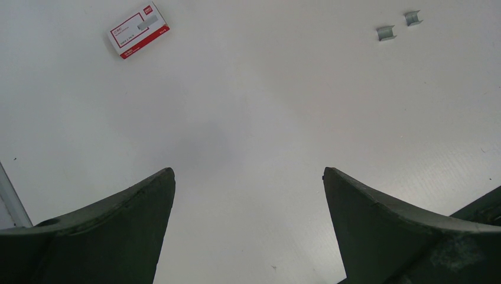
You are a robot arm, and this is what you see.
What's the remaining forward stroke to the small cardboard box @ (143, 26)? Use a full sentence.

The forward offset of the small cardboard box from the gripper's fingertips along the gripper's pointing direction is 8.7 in.

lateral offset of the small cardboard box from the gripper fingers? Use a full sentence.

Measured sideways from the fingers, the position of the small cardboard box is 5.0 in to the left.

